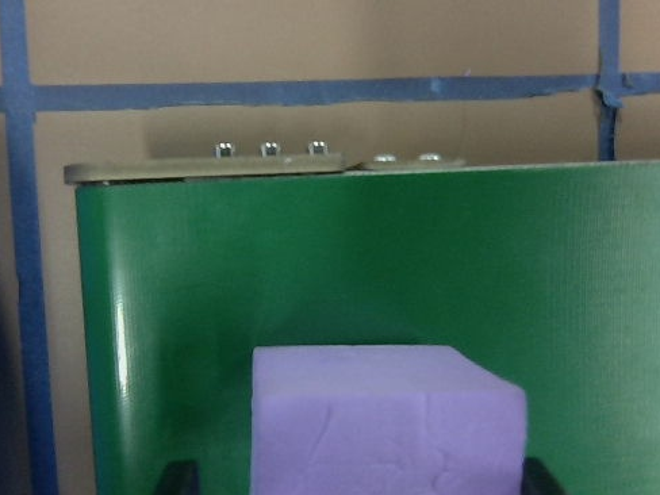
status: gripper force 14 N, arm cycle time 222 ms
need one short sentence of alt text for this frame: A light purple block sits in front of a green surface, with blue tape lines on tan behind it.
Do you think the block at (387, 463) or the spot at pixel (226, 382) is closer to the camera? The block at (387, 463)
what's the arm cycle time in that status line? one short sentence The arm cycle time is 222 ms.
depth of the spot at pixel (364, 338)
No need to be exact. 190 millimetres
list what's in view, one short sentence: I can see a purple block, a green panel or box, tan flat pieces with shiny metal studs, blue tape on a tan surface, and dark gripper tips at the bottom edge.
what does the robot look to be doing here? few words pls Probably gripping or picking up a block
